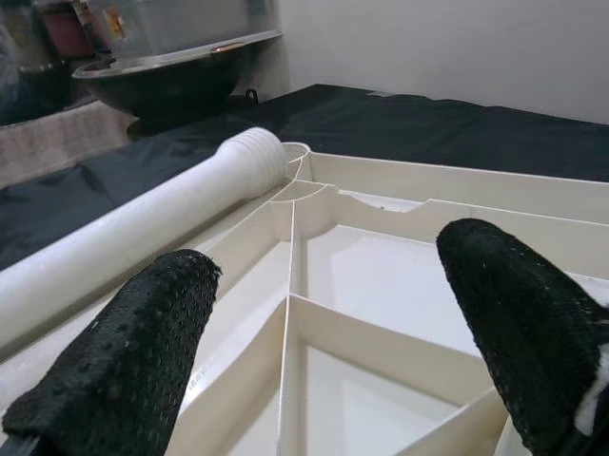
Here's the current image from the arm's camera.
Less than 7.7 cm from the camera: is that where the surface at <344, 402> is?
no
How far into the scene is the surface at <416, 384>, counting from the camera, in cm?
16.6 cm
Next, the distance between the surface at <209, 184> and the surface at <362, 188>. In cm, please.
12.4 cm
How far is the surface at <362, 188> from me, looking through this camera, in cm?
31.7 cm
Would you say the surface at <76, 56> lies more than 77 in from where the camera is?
no
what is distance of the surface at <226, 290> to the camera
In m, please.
0.239 m
